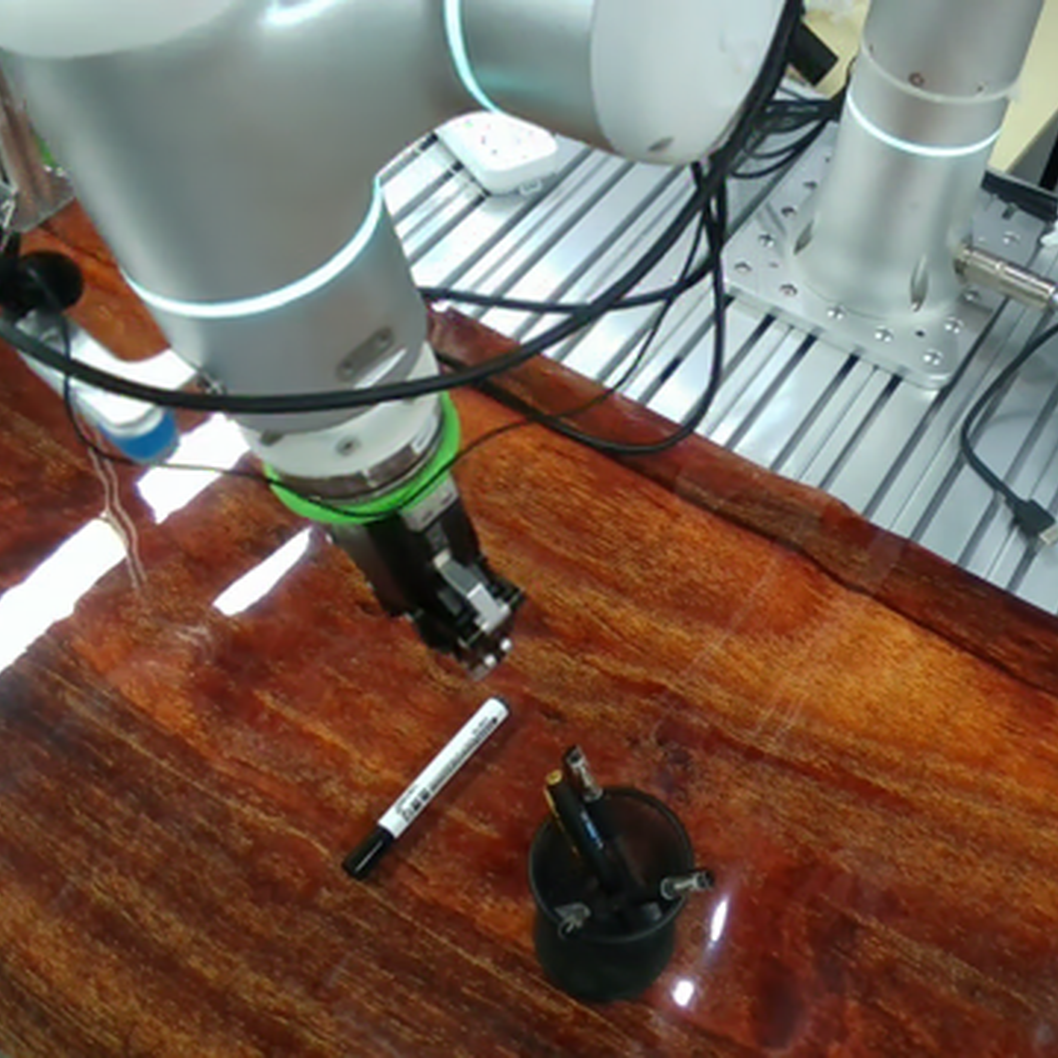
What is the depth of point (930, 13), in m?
0.936
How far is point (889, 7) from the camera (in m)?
0.963
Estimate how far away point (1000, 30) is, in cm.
93.8
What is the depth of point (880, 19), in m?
0.974
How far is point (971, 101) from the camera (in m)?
0.981
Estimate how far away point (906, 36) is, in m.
0.957
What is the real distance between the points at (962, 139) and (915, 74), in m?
0.068
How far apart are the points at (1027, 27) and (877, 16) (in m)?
0.108
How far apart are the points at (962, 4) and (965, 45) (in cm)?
3.0
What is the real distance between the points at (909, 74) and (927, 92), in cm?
1.8
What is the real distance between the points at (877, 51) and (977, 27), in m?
0.081
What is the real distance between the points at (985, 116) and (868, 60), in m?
0.098
